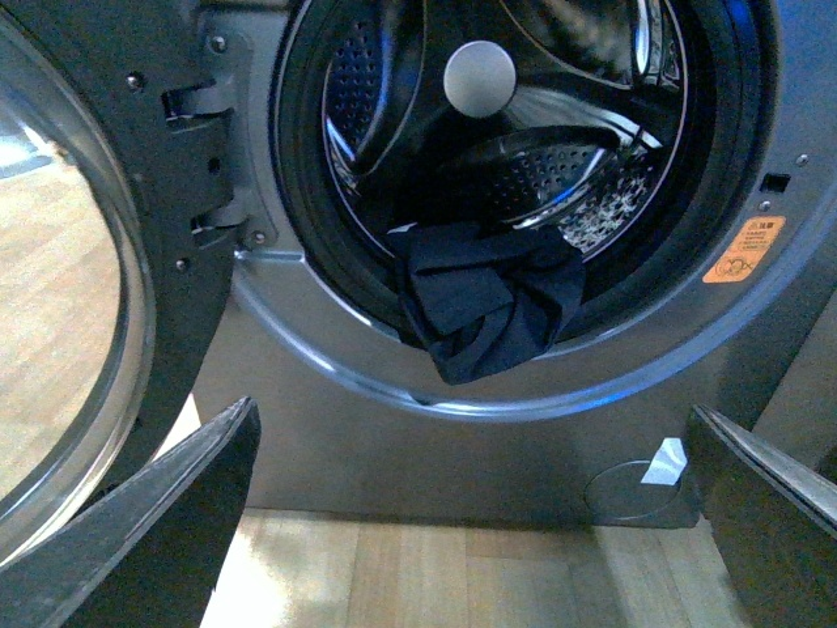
### The gripper must shift which way to line up with the clothes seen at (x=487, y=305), left or right?
right

### Along the approach vector, what's the offset from the TCP to the clothes?
0.338 meters

